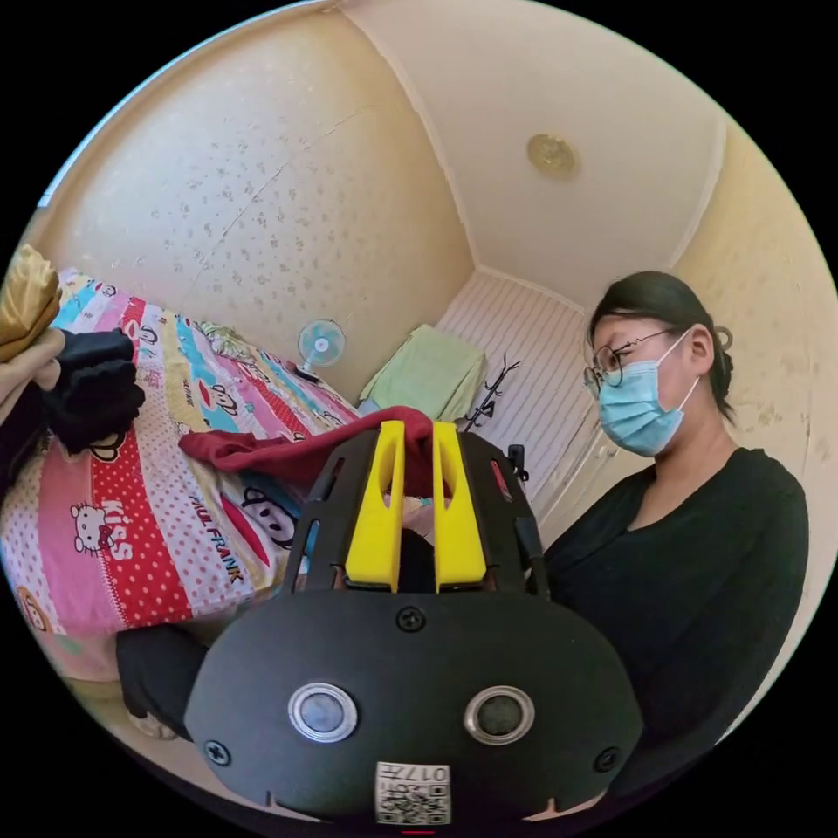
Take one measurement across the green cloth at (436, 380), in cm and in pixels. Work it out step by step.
Actual size ≈ 106.6 cm
Edges: (390, 359), (474, 398)
Size in pixels = sqrt((474 - 390)^2 + (398 - 359)^2) = 93 px
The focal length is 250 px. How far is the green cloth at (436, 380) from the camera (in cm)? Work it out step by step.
Depth = focal length * actual size / size in pixels = 250 * 106.6 / 93 = 286.6 cm
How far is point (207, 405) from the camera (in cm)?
58.6
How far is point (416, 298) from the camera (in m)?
2.580
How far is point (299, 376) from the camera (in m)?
1.671
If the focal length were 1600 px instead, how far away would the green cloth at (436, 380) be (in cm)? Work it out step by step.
Depth = focal length * actual size / size in pixels = 1600 * 106.6 / 93 = 1834.0 cm
